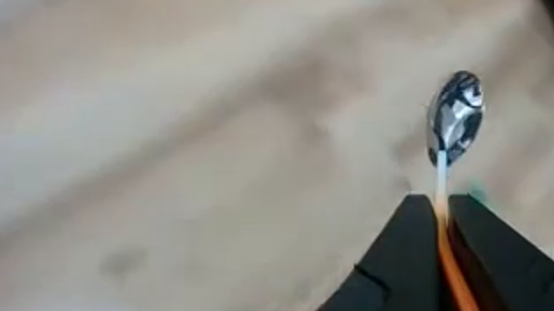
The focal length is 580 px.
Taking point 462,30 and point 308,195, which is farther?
point 462,30

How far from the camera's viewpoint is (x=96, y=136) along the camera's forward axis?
33.3 cm

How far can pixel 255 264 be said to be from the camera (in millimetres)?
364

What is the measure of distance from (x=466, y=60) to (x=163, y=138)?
0.278 metres

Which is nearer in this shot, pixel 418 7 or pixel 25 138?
pixel 25 138

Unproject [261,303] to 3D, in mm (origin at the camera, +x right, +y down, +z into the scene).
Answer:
(-8, 89, 362)

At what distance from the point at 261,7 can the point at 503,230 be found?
1.089ft

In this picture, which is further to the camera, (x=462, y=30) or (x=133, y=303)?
(x=462, y=30)

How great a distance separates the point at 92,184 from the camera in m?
0.329

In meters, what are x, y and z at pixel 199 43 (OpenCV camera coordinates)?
(-0.047, -0.070, 0.369)

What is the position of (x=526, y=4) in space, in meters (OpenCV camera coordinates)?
(0.254, -0.155, 0.544)

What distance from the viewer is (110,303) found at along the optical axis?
32.3 centimetres

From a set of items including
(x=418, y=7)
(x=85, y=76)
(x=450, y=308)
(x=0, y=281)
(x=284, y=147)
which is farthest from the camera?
(x=418, y=7)

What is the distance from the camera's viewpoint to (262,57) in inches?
15.29

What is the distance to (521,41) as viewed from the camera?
53.1 centimetres

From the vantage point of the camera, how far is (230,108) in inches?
14.66

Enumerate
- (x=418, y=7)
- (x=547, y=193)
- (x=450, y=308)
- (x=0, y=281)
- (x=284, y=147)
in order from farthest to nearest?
(x=547, y=193) > (x=418, y=7) > (x=284, y=147) > (x=0, y=281) > (x=450, y=308)

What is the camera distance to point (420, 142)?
445mm

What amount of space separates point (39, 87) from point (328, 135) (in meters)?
0.178

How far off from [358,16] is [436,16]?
0.087 metres

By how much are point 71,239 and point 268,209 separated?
0.368 feet

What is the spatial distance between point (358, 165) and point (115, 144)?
0.165 metres

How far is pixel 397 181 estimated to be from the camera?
0.426 metres
